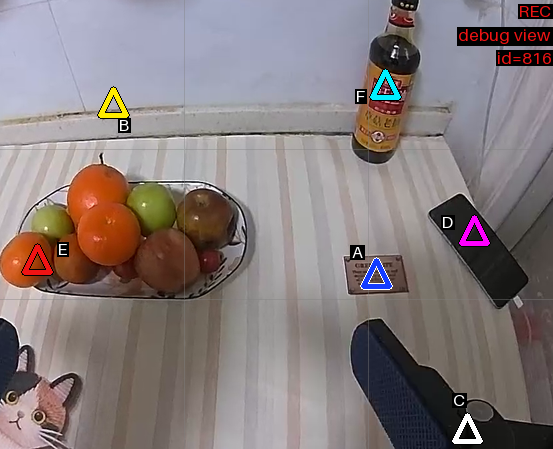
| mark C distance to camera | 7.4 centimetres. |
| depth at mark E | 37.1 centimetres. |
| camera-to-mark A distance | 47.4 centimetres. |
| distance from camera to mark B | 53.3 centimetres. |
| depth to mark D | 50.7 centimetres. |
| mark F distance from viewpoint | 46.7 centimetres. |
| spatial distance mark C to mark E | 41.1 centimetres. |
